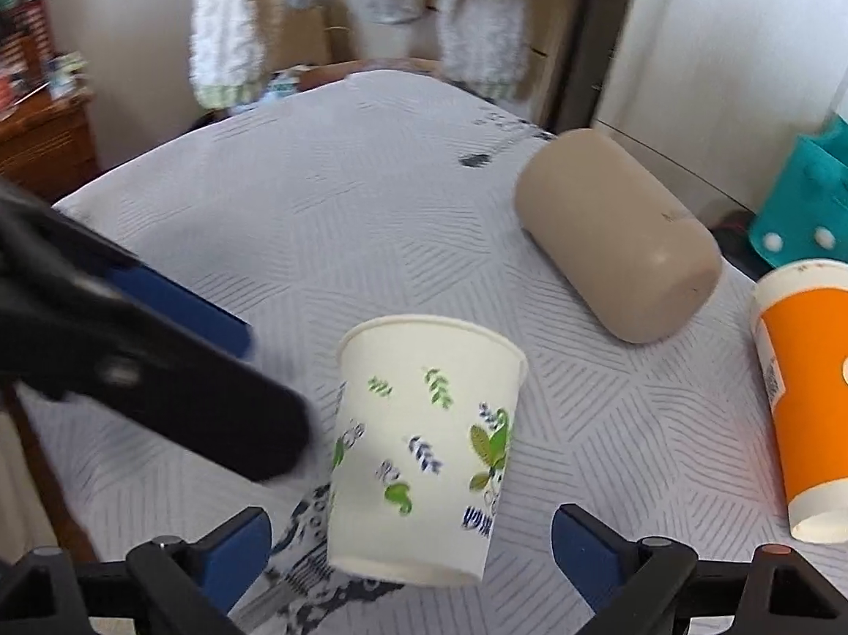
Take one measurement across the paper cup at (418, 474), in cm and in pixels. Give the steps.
Physical size ~ 8.1 cm
Endpoints: (405, 585), (437, 316)
Size in the image = sqrt((437 - 405)**2 + (585 - 316)**2) = 271 px
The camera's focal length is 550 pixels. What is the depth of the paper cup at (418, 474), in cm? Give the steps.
Distance from the camera = focal length * physical size / size in the image = 550 * 8.1 / 271 = 16.4 cm
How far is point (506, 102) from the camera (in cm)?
103.6
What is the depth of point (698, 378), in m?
0.268
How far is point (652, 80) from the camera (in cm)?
71.1
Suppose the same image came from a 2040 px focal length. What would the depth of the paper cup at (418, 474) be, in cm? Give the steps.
Distance from the camera = focal length * physical size / size in the image = 2040 * 8.1 / 271 = 61.0 cm
